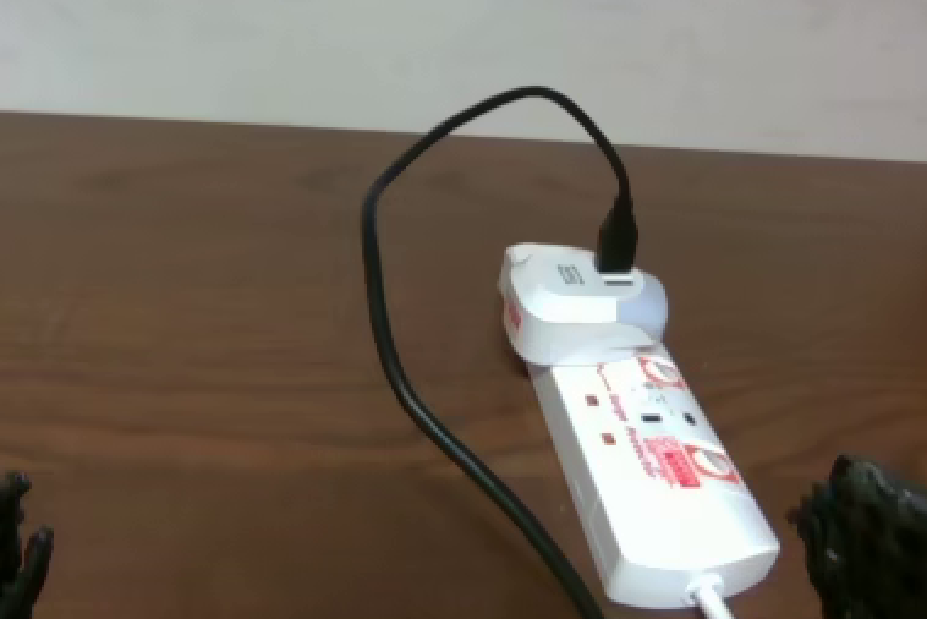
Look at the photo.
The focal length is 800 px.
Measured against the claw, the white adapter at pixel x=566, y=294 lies right.
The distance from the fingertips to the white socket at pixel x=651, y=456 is 0.23 m.
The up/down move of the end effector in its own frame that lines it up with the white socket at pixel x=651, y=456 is 0.13 m down.
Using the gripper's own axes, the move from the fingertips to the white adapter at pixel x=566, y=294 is 0.07 m to the right, 0.09 m down and 0.23 m forward.
